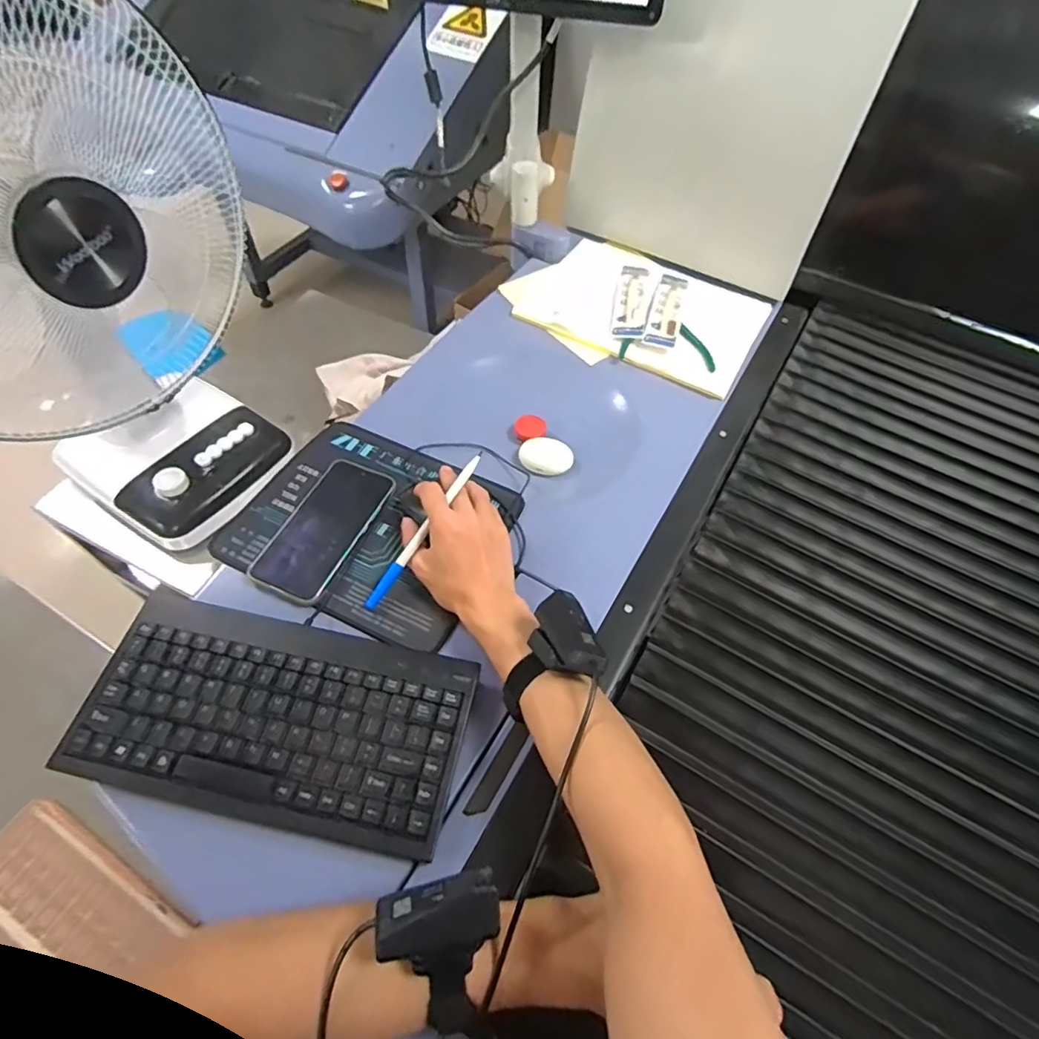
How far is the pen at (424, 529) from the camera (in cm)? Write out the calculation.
Opposite edges: (478, 455), (366, 609)
Real span parallel to the image plane: about 17.9 cm
Apparent span = sqrt((478 - 366)^2 + (609 - 455)^2) = 190 px
Focal length: about 560 px
Depth = focal length * real span / apparent span = 560 * 17.9 / 190 = 52.8 cm
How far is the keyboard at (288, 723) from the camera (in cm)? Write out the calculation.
Opposite edges: (94, 684), (453, 771)
Real span parallel to the image plane: about 29.5 cm
Apparent span = sqrt((453 - 94)^2 + (771 - 684)^2) = 369 px
Depth = focal length * real span / apparent span = 560 * 29.5 / 369 = 44.8 cm
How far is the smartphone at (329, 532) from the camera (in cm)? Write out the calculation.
Opposite edges: (368, 469), (277, 593)
Real span parallel to the image plane: about 15.4 cm
Apparent span = sqrt((368 - 277)^2 + (593 - 469)^2) = 154 px
Depth = focal length * real span / apparent span = 560 * 15.4 / 154 = 56.0 cm
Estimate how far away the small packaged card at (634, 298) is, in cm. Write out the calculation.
Opposite edges: (639, 265), (623, 341)
Real span parallel to the image plane: about 11.1 cm
Apparent span = sqrt((639 - 623)^2 + (341 - 265)^2) = 78 px
Depth = focal length * real span / apparent span = 560 * 11.1 / 78 = 79.7 cm
